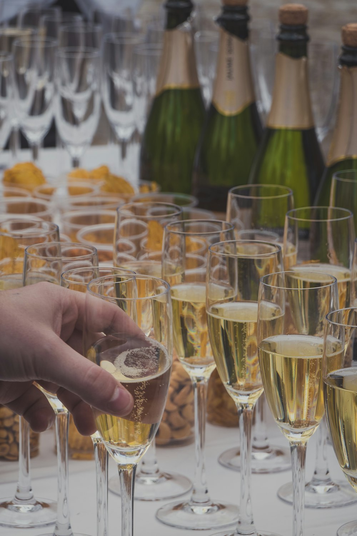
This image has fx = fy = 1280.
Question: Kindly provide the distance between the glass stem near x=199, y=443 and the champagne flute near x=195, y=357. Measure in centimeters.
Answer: roughly 7.1cm

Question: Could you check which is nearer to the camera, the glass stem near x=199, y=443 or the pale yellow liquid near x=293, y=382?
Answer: the pale yellow liquid

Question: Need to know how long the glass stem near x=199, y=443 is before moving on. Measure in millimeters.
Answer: roughly 99mm

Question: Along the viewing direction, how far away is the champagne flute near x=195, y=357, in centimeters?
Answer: roughly 97.2cm

